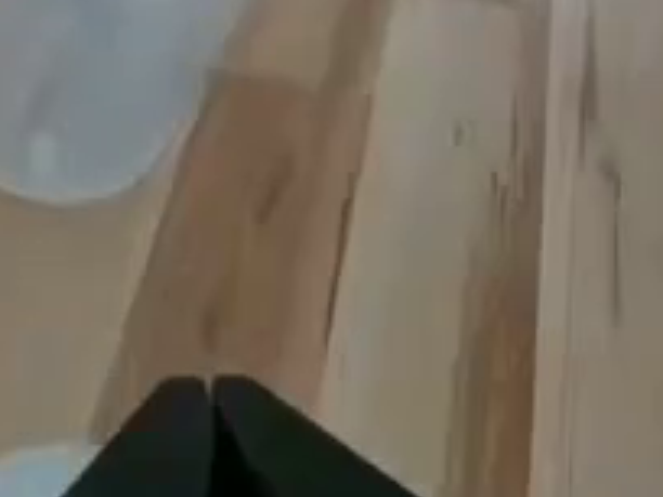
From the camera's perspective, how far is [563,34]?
0.305m

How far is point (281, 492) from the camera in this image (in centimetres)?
7.9

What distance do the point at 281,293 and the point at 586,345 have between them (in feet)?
0.216

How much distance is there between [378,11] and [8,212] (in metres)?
0.123

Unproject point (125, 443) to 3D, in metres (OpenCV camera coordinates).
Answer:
(-0.017, 0.016, 0.086)

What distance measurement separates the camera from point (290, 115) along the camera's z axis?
0.889 feet

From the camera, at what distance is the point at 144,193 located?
9.74 inches

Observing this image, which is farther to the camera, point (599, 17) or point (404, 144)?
point (599, 17)

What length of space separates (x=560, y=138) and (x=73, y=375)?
13.8cm

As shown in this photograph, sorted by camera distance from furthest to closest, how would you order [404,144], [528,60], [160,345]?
[528,60] > [404,144] > [160,345]

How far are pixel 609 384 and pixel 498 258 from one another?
0.037 meters

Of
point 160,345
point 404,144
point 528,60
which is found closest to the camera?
point 160,345

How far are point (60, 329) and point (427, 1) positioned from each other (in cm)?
14.9

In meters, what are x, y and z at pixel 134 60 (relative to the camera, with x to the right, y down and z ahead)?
(-0.053, -0.050, 0.277)

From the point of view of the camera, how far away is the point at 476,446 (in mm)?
219

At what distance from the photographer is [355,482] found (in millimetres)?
82

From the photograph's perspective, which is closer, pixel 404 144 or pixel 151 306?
pixel 151 306

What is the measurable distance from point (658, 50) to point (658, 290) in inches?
3.31

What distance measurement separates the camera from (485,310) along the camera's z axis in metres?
0.241

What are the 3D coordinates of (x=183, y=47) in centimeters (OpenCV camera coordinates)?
(-4.0, -5.4, 28.2)

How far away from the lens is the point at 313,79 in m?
0.280

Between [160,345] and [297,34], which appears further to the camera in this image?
[297,34]

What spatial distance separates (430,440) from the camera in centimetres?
21.8
